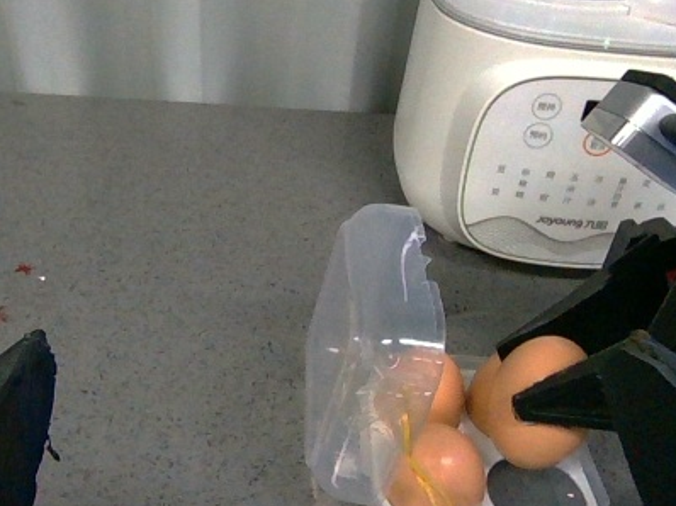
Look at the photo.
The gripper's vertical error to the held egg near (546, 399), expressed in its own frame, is 5 inches down.
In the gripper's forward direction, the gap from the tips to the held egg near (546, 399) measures 5 inches.
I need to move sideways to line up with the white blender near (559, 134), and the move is 7 inches right.
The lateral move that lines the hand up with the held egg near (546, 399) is 4 inches right.
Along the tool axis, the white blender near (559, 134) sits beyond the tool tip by 12 inches.
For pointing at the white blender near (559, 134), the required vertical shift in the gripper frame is down.
